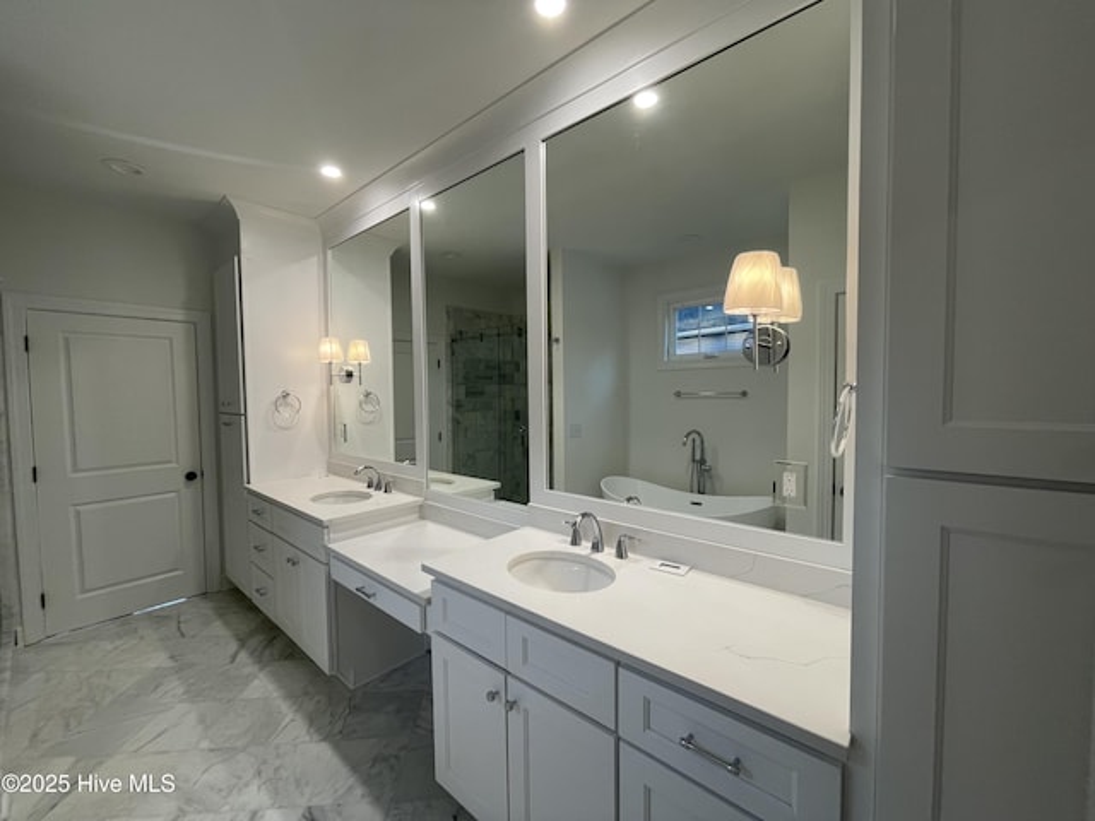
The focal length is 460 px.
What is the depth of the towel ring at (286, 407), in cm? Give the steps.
Endpoints: (284, 389), (284, 429)
True size ≈ 26.7 cm
Apparent size = 429 − 389 = 40 px
Distance = focal length × true size / apparent size = 460 × 26.7 / 40 = 307.1 cm
